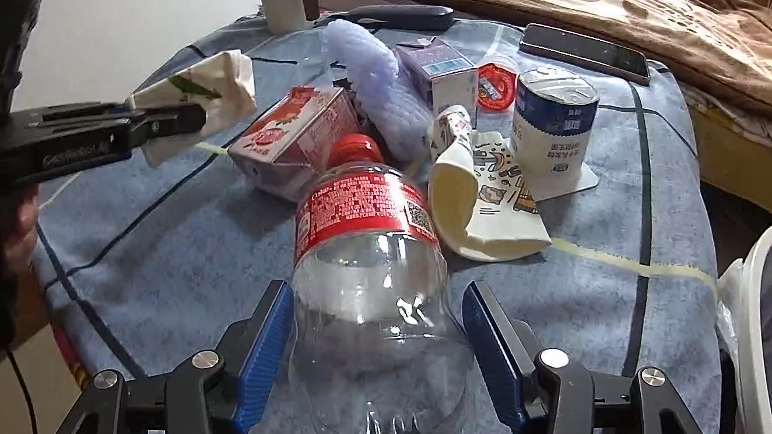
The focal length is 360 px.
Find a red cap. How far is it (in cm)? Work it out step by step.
Pixel: (348, 148)
Edges: (331, 151), (378, 147)
Size in pixels = √((378 − 331)² + (151 − 147)²) = 47 px
True size ≈ 2.4 cm
Distance = focal length × true size / size in pixels = 360 × 2.4 / 47 = 18.4 cm
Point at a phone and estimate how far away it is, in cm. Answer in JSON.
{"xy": [575, 48], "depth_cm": 33.9}
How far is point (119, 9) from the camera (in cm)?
91.7
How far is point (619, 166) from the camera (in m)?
0.204
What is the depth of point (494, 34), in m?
0.382
